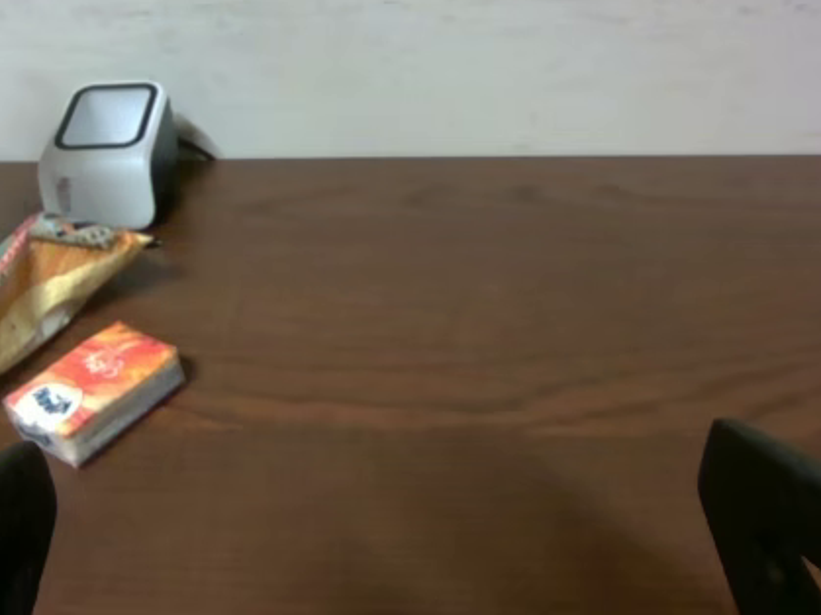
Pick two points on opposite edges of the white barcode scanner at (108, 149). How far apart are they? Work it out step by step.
Actual size ≈ 9.4 cm
Edges: (51, 141), (174, 160)
Size in pixels = √((174 - 51)² + (160 - 141)²) = 124 px
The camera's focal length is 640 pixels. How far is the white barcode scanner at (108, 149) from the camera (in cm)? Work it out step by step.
Depth = focal length × actual size / size in pixels = 640 × 9.4 / 124 = 48.5 cm
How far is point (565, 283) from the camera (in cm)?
41.7
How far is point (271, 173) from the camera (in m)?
0.585
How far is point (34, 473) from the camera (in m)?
0.090
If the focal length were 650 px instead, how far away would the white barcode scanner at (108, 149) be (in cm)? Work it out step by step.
Depth = focal length × actual size / size in pixels = 650 × 9.4 / 124 = 49.3 cm
